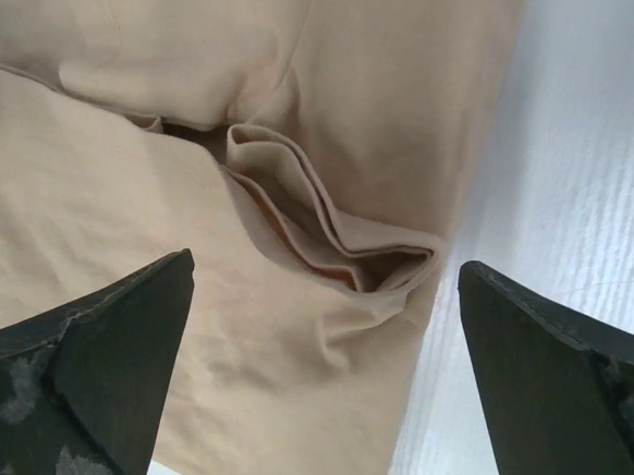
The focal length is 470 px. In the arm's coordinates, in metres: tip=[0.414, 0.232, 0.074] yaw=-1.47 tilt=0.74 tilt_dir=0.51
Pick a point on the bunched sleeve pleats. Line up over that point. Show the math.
Bunched sleeve pleats: at (348, 246)
Spot straight below the gripper: (351, 244)
Offset right in the image: about -0.001 m
Offset up in the image: about -0.001 m
Image right, in the arm's axes = (cos(yaw), sin(yaw)) = (cos(-1.47), sin(-1.47)) = (0.101, -0.995)
Image up, in the arm's axes = (-sin(yaw), cos(yaw)) = (0.995, 0.101)
Move = offset right * image right + offset up * image up = -0.001 * (0.101, -0.995) + (-0.001) * (0.995, 0.101) = (-0.001, 0.001) m
Target = tip + move = (0.414, 0.232) + (-0.001, 0.001) = (0.413, 0.233) m
Length of the move = sqrt((-0.001)^2 + 0.001^2) = 0.001 m
Lined up already (within 0.02 m)? 0.001 < 0.02, so yes
